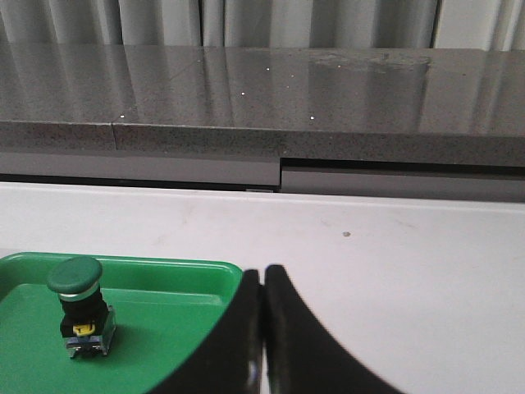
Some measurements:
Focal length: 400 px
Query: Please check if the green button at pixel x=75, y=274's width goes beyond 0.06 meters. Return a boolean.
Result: False
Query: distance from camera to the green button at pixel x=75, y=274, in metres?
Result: 0.299
